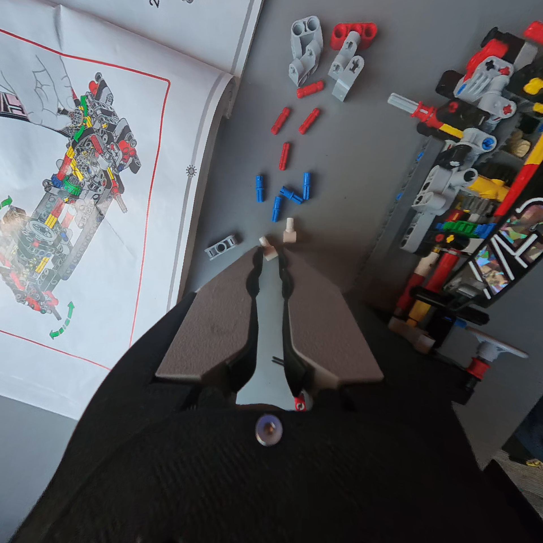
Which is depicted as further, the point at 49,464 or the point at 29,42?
the point at 49,464

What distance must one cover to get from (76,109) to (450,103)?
0.200 meters

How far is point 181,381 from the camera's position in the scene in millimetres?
64

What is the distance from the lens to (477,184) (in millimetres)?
118

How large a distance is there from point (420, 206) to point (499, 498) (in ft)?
1.555

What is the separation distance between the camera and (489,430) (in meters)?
0.173

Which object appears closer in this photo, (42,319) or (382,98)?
(382,98)

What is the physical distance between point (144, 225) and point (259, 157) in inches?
3.22

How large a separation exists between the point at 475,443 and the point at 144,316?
265 mm

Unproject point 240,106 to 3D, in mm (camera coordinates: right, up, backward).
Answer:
(-19, 100, -139)

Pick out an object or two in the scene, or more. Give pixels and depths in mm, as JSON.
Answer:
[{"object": "tan pin", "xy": [269, 249], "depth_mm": 151}]

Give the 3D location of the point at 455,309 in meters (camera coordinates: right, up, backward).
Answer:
(0.094, -0.019, -0.117)

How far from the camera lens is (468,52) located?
128mm

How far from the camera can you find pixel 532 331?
0.515 ft

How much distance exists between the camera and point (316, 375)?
2.61 inches

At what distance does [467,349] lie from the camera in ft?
0.531

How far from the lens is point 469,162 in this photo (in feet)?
0.400

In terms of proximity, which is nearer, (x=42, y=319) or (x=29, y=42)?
(x=29, y=42)
